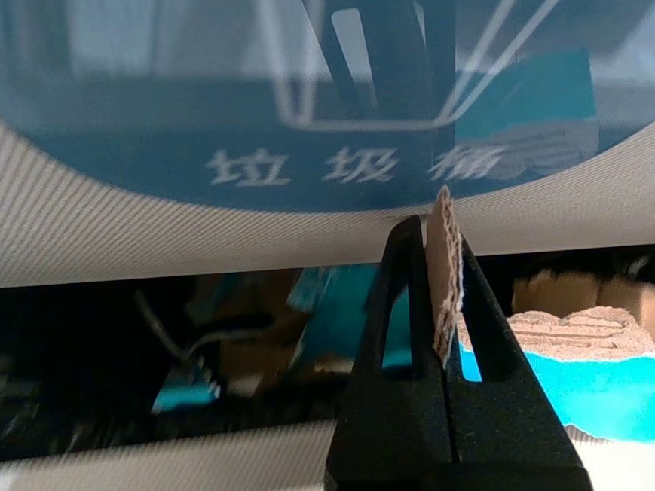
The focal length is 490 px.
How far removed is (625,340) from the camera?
0.131 m

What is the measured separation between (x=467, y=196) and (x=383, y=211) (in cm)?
2.2

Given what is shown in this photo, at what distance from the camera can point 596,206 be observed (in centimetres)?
14.1

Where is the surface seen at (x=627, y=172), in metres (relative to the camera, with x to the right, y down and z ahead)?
(0.079, -0.019, 0.120)

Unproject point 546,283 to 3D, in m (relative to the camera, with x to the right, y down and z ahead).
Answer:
(0.104, 0.018, 0.221)

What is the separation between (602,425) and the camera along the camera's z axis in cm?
11.9

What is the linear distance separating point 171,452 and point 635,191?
14.8cm

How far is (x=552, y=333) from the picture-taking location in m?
0.133

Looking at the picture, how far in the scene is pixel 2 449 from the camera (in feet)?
0.533

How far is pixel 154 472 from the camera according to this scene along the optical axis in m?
0.129

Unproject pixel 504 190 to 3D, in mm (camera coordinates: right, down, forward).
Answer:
(46, -14, 122)

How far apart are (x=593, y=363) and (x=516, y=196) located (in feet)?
0.168

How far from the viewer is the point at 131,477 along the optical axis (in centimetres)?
12.8

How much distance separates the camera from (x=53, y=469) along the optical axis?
12.8cm

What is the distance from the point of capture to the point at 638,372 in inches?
4.90
